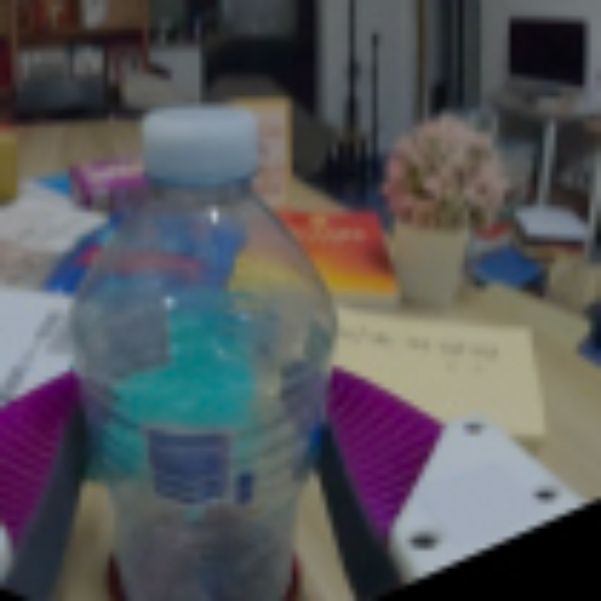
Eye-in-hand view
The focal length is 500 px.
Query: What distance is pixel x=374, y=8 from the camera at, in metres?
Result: About 3.289 metres.
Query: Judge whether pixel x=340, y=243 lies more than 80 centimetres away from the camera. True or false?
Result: False.
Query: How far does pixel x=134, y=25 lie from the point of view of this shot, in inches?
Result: About 98.0 inches.
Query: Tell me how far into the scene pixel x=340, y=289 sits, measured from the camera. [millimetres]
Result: About 461 millimetres.
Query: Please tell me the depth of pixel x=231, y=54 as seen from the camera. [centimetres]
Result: About 306.6 centimetres.
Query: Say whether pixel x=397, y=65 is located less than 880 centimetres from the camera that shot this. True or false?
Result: True.
